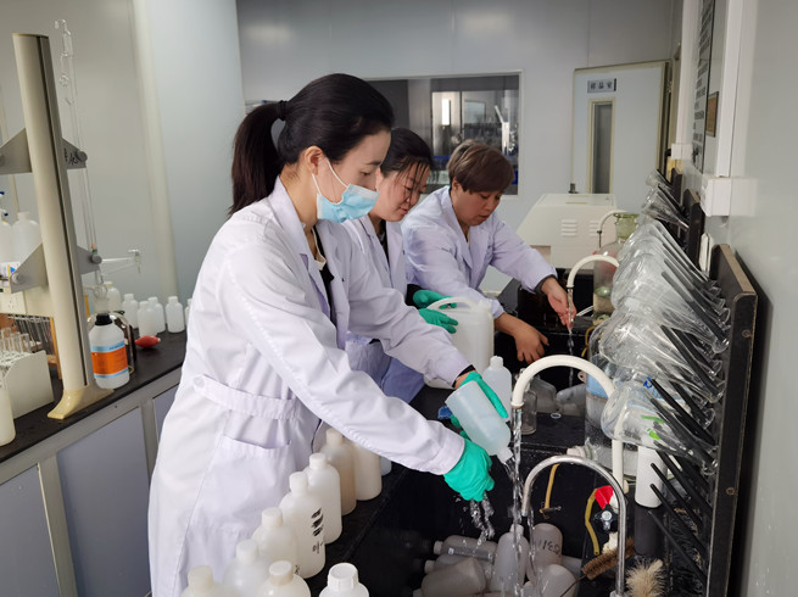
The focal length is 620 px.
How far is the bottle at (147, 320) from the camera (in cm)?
241.1
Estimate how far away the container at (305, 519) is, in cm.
103.4
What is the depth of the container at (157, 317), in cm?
246.6
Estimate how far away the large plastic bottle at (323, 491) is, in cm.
111.5
